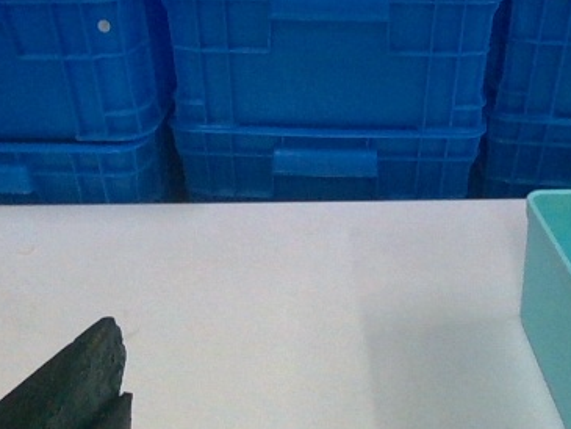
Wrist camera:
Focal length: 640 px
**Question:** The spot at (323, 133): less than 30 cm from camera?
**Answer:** No.

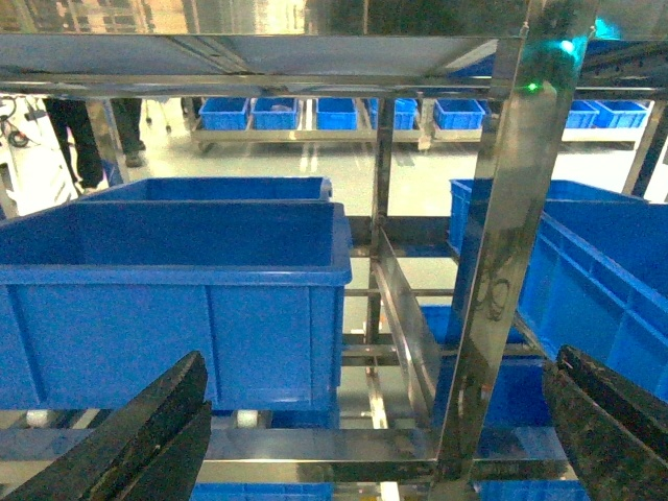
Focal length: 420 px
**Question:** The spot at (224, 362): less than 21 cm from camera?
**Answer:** No.

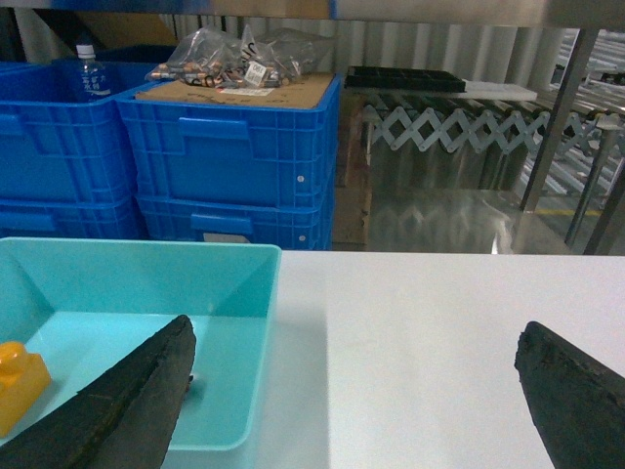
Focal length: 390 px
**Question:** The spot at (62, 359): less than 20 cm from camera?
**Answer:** No.

